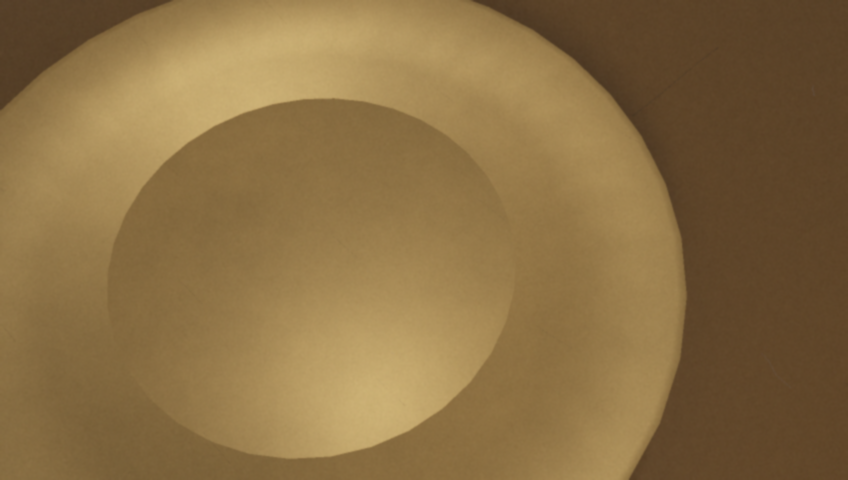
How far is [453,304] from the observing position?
0.779ft

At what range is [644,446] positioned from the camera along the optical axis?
0.638 ft

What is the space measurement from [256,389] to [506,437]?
0.085 metres

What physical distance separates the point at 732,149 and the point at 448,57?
0.129m

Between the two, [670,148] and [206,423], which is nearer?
[206,423]

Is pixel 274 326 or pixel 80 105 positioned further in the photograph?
pixel 80 105

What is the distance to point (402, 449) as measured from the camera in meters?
0.210

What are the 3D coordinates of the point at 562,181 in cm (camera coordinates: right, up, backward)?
(5.4, 2.3, -25.6)

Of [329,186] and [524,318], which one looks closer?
[524,318]

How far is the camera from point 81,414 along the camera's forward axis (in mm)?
209

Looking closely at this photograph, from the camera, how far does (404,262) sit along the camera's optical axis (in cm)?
24.6

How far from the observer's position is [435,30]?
28.8 centimetres

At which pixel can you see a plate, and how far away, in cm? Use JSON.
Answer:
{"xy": [330, 253], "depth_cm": 24.7}

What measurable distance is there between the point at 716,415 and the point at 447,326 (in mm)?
97

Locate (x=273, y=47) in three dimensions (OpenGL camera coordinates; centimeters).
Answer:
(-6.6, 8.5, -28.7)

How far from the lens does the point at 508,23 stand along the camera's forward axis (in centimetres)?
28.2

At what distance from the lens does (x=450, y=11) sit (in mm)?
288

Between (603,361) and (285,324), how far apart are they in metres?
0.110
